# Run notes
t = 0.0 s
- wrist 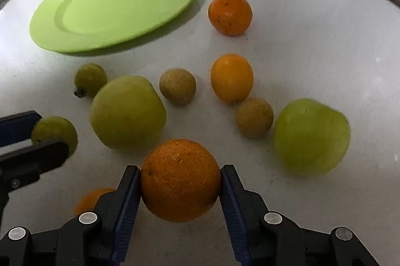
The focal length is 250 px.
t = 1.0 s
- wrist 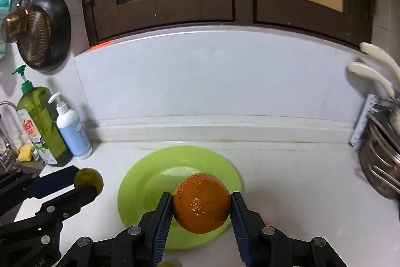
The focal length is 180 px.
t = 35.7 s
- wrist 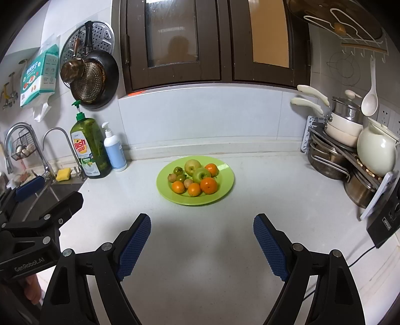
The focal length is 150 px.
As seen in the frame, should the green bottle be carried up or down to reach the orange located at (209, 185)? down
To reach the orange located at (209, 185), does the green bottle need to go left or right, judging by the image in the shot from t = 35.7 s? right
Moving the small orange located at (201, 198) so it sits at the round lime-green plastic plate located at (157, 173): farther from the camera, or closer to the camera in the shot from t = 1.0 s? farther
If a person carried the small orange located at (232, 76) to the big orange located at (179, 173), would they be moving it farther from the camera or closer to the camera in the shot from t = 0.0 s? closer
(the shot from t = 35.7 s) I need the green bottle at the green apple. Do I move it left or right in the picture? right
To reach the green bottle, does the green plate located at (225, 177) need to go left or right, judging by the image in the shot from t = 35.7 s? left
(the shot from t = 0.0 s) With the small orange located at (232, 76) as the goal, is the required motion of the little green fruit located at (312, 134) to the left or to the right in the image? left
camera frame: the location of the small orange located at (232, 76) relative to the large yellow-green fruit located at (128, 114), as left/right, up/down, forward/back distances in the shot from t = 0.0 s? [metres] right by 0.067 m / up by 0.025 m / forward by 0.029 m
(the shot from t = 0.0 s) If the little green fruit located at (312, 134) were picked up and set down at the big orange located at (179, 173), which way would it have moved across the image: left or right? left
